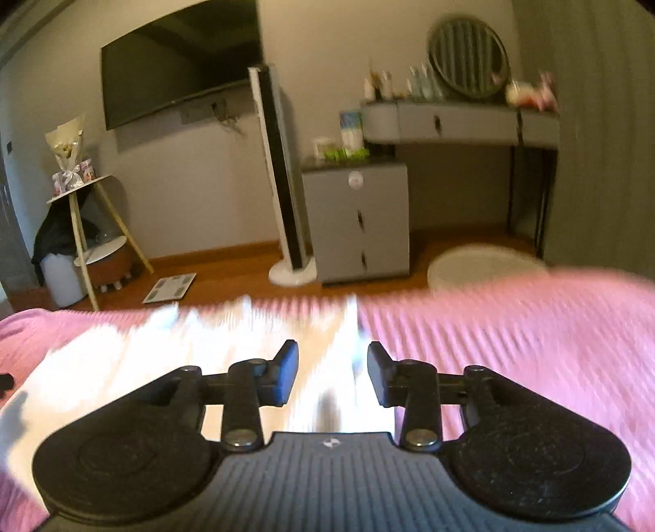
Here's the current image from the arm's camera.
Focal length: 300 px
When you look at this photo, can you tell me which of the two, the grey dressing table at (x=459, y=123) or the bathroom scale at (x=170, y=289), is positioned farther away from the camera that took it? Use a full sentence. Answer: Given the grey dressing table at (x=459, y=123) and the bathroom scale at (x=170, y=289), the farther one from the lens is the bathroom scale.
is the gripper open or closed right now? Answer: the gripper is open, with a gap between its two fingers.
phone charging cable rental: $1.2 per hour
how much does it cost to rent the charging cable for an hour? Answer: it costs $1.2 per hour.
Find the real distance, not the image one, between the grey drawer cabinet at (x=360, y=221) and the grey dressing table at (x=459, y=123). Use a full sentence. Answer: As the crow flies, the grey drawer cabinet at (x=360, y=221) to the grey dressing table at (x=459, y=123) is 0.56 m.
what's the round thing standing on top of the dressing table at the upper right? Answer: that's a round mirror with a dark frame.
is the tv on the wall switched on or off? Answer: it looks switched off, since the screen is dark.
